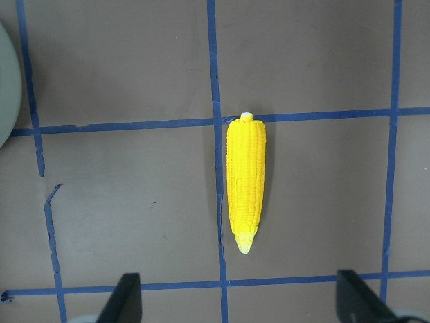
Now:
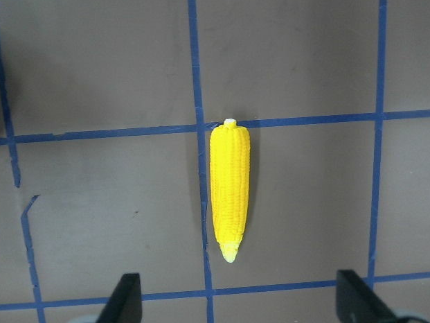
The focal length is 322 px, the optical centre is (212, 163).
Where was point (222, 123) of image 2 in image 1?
[239, 117]
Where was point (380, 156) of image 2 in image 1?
[395, 151]
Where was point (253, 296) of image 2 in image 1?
[266, 288]
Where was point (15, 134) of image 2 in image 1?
[40, 125]
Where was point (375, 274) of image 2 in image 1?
[389, 270]
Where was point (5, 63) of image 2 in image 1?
[33, 58]
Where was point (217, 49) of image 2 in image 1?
[234, 45]
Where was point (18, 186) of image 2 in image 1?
[42, 175]
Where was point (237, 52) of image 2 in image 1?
[254, 48]
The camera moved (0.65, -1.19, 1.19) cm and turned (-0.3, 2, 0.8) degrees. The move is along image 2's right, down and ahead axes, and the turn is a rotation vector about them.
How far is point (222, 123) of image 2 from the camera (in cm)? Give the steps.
In image 1: (239, 117)
Lens distortion: small
Without the rotation = (239, 117) rotated by (0.3, -2, -0.8) degrees = (227, 115)
Disparity in y = 115 - 123 = -8 px, too small to triangulate
Depth ≈ 41.4 cm
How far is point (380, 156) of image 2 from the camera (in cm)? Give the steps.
In image 1: (395, 151)
Lens distortion: small
Without the rotation = (395, 151) rotated by (0.3, -2, -0.8) degrees = (380, 147)
Disparity in y = 147 - 156 = -9 px, too small to triangulate
Depth ≈ 43.2 cm
